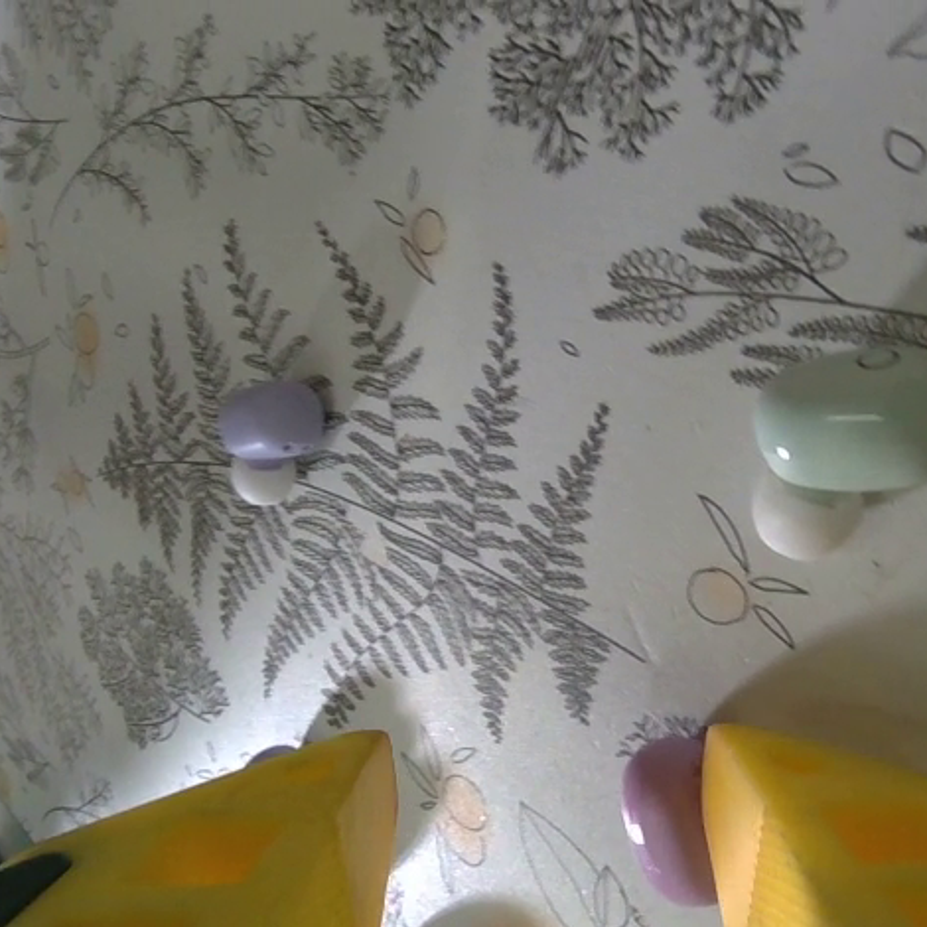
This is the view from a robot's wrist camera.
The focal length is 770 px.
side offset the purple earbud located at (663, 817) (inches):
0.6 right
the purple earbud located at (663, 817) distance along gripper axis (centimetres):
0.5
